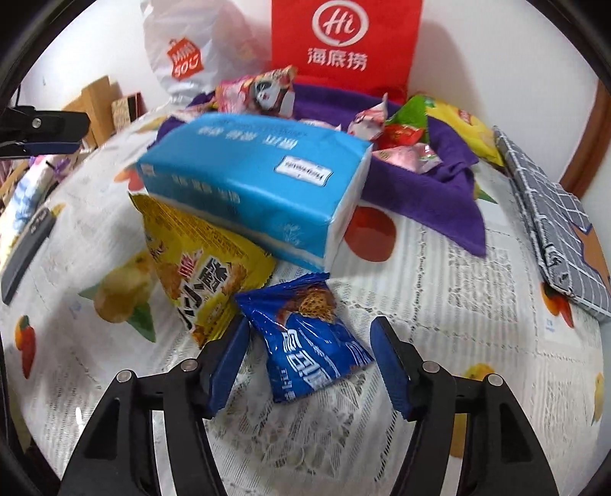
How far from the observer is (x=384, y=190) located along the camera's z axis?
6.86 inches

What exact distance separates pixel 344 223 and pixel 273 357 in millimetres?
86

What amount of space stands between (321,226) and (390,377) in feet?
0.23

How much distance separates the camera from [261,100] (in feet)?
0.63

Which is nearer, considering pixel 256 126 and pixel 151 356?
pixel 151 356

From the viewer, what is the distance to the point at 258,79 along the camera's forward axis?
177mm

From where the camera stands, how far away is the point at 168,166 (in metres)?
0.12

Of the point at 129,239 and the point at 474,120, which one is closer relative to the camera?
the point at 129,239

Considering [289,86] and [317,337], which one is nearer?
[317,337]

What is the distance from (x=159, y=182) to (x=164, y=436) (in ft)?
0.52

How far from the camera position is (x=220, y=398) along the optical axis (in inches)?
2.67

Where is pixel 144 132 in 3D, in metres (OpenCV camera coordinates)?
(-0.279, -0.214, 0.279)

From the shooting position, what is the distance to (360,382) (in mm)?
108

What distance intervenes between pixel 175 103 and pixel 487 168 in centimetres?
59.9

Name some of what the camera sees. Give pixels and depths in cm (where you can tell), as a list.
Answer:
- blue plastic-wrapped tissue pack [260,182]: 10.8 cm
- yellow chip bag [462,125]: 26.8 cm
- small blue foil snack packet [306,336]: 10.7 cm
- yellow crinkled snack bag [199,279]: 10.5 cm
- orange star [594,250]

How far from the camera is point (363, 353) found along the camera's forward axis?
4.37 inches

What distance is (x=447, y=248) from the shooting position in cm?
16.4

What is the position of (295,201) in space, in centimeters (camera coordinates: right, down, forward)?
(-0.7, -2.6, 10.3)
